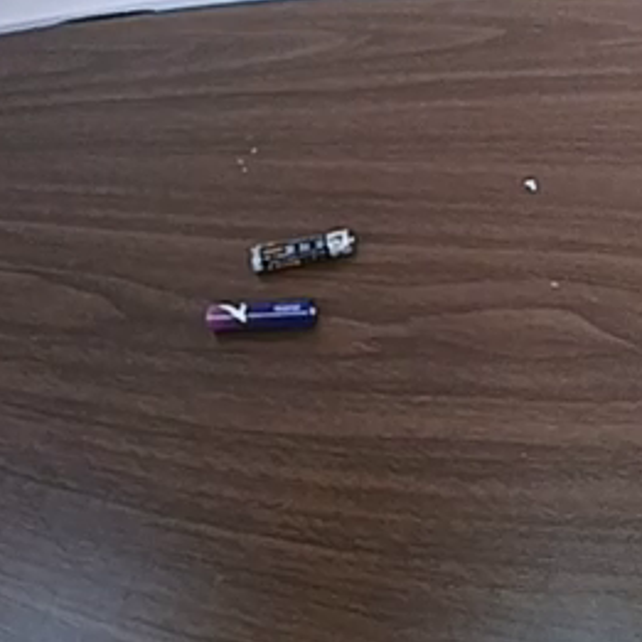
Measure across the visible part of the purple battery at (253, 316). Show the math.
Physical size ≈ 4.6 cm
Edge pixels: (205, 319), (318, 312)
Size in the image = √((318 - 205)² + (319 - 312)²) = 113 px
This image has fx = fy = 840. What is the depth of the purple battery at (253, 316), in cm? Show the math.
Depth = focal length · physical size / size in the image = 840 · 4.6 / 113 = 34.2 cm
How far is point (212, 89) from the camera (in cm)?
44.8
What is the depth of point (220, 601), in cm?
26.4
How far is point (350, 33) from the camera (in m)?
0.44
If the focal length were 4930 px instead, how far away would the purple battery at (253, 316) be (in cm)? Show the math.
Depth = focal length · physical size / size in the image = 4930 · 4.6 / 113 = 200.7 cm
